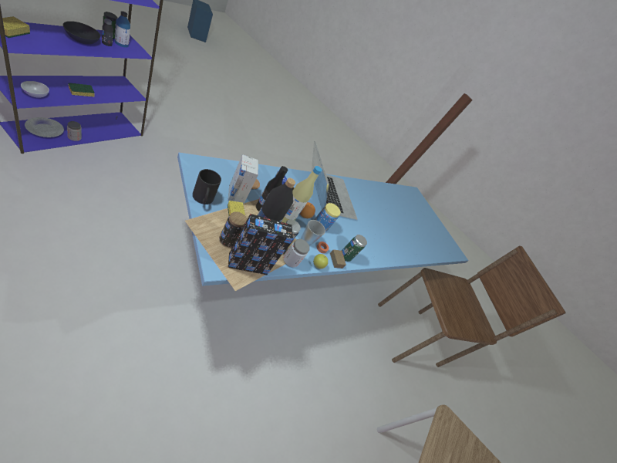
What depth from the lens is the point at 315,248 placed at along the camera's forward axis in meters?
1.360

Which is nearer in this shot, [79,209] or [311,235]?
[311,235]

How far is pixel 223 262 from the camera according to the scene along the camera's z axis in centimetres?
109.4

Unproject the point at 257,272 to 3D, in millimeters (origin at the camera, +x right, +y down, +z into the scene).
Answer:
(-181, 148, 1131)

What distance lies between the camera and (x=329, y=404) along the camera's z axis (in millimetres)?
1594

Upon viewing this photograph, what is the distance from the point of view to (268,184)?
4.099 ft

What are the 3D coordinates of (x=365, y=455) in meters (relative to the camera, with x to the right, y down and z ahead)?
(0.274, 1.082, 1.521)

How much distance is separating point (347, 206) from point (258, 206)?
0.532m

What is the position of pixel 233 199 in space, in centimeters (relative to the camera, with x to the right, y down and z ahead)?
(-30.7, -13.1, 128.6)

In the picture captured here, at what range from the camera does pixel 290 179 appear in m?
1.044

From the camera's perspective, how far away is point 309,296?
1.961 metres

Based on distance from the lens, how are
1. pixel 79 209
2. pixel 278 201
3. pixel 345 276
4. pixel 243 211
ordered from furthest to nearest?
pixel 345 276
pixel 79 209
pixel 243 211
pixel 278 201

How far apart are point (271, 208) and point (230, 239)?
182 mm

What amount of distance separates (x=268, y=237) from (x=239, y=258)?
14.5 cm

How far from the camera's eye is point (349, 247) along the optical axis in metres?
1.352

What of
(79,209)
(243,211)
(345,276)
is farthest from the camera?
(345,276)

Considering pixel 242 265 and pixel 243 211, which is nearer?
pixel 242 265

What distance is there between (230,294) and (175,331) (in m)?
0.338

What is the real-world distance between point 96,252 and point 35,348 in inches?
18.46

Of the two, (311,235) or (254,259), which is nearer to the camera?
(254,259)

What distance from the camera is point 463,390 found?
2.088 m

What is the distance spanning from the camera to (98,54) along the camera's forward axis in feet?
5.160

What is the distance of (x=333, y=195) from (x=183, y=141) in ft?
4.299
